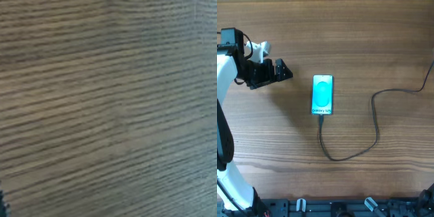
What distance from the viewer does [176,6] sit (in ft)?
0.52

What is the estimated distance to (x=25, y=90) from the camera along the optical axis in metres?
0.15

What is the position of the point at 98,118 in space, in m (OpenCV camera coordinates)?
(-0.003, 0.004, 0.160)

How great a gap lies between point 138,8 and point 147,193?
7.8 cm

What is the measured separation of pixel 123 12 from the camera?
0.15 metres

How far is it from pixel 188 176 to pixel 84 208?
4.8cm

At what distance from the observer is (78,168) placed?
16.3 cm

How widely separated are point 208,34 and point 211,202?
0.08 m

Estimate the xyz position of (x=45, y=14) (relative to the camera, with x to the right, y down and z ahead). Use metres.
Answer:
(-0.020, -0.032, 0.141)

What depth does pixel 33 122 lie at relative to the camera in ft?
0.50

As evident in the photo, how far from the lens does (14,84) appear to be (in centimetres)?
14.5

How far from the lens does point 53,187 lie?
161 mm

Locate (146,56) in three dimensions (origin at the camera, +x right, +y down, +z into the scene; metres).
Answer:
(0.015, -0.020, 0.159)

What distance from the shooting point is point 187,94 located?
0.17 m

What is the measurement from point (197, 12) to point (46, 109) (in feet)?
0.23

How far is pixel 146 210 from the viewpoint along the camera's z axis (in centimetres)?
18.1

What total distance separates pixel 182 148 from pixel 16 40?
0.08 metres
